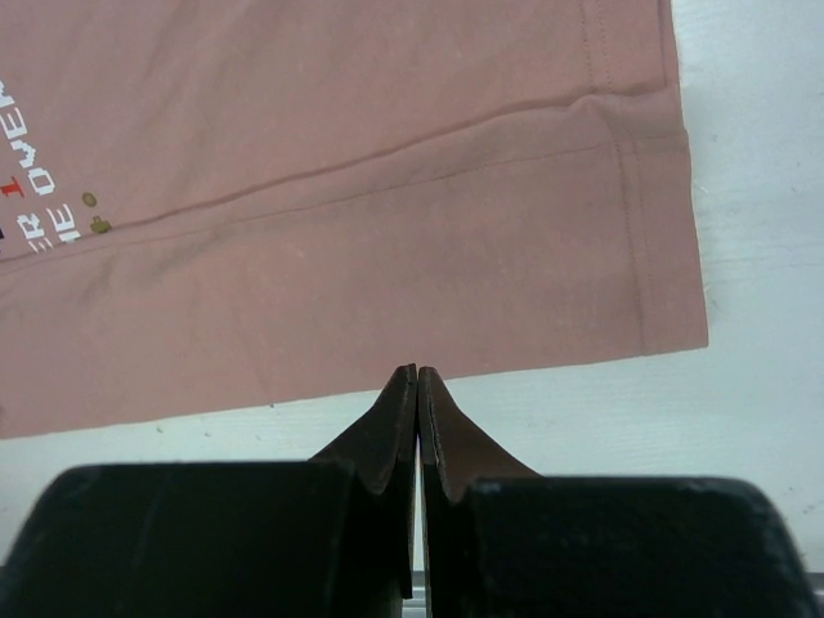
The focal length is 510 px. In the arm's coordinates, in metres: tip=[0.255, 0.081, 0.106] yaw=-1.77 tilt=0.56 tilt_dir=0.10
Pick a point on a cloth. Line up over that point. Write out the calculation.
Cloth: pixel (267, 202)
Going straight down, the gripper lands at: (456, 286)
Offset right in the picture ≈ -0.089 m
Offset up in the picture ≈ 0.037 m
Picture right, in the arm's axes = (cos(yaw), sin(yaw)) = (cos(-1.77), sin(-1.77)) = (-0.198, -0.980)
Picture up, in the arm's axes = (-sin(yaw), cos(yaw)) = (0.980, -0.198)
Move = offset right · picture right + offset up · picture up = -0.089 · (-0.198, -0.980) + 0.037 · (0.980, -0.198) = (0.054, 0.080) m
Goal = tip + move = (0.255, 0.081) + (0.054, 0.080) = (0.309, 0.161) m
Distance to move = √(0.054² + 0.080²) = 0.097 m
Lined up already (within 0.02 m)? 0.097 ≥ 0.02, so no
